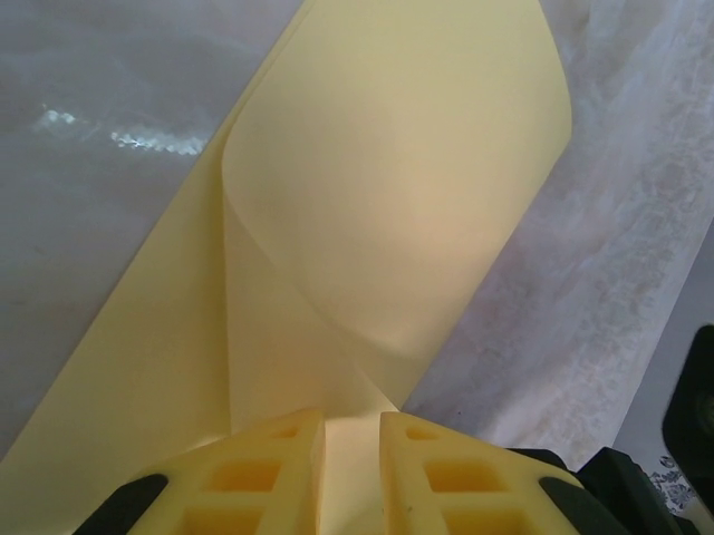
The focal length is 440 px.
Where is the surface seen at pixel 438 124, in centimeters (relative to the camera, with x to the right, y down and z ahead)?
(2.2, -3.6, 10.8)

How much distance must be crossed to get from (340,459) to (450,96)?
0.10m

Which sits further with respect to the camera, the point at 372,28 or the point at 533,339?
the point at 533,339

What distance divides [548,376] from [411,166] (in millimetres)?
179

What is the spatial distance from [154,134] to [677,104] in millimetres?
263

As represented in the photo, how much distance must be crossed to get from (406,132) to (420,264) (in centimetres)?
3.8

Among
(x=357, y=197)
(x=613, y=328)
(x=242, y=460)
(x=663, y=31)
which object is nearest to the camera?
(x=242, y=460)

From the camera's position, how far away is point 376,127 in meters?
0.10

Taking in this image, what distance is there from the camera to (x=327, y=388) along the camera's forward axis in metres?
0.12

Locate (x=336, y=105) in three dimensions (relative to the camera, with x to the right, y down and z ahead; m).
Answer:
(-0.003, -0.033, 0.086)

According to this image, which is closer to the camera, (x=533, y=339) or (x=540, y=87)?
(x=540, y=87)

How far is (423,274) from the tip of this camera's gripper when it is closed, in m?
0.05

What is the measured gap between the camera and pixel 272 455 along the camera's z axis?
0.231ft

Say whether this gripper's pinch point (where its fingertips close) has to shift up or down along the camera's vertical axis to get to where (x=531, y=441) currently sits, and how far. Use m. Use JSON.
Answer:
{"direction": "down", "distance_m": 0.068}

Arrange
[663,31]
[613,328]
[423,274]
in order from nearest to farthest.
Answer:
[423,274]
[663,31]
[613,328]

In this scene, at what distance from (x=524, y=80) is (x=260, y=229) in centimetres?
9.3

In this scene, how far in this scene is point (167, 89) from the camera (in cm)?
6.5

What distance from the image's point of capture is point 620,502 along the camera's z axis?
109 millimetres

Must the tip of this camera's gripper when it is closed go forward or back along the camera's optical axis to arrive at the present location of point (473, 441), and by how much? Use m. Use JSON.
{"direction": "back", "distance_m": 0.018}

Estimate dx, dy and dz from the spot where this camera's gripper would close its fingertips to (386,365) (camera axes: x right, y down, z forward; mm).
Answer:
(10, -7, 36)

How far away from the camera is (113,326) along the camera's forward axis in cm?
7.2

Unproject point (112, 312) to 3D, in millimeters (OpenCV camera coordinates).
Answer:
(-39, 7, 71)

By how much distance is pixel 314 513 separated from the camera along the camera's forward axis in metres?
0.07

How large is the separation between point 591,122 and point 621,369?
0.28 meters

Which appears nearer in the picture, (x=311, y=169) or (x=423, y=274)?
(x=311, y=169)

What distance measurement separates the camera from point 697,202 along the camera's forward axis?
338mm

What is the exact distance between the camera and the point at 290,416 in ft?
0.28
